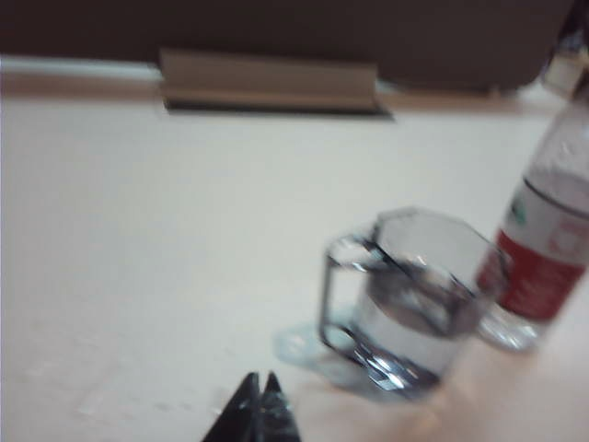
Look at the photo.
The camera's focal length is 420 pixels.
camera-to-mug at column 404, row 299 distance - 23.4 cm
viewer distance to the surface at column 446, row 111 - 80.8 cm
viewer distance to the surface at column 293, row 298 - 34.2 cm
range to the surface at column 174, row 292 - 32.7 cm
